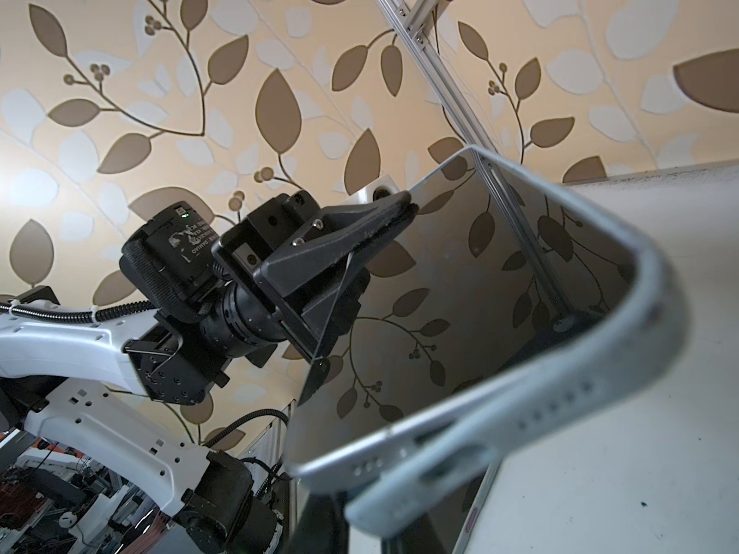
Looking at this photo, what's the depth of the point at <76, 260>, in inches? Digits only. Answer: 24.0
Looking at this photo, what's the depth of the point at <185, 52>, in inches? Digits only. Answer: 23.5
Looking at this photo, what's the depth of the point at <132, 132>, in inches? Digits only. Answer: 23.5
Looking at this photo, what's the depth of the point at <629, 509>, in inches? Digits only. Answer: 9.0
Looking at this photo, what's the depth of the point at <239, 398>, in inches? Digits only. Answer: 28.8
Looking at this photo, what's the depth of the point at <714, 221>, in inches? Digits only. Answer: 13.5
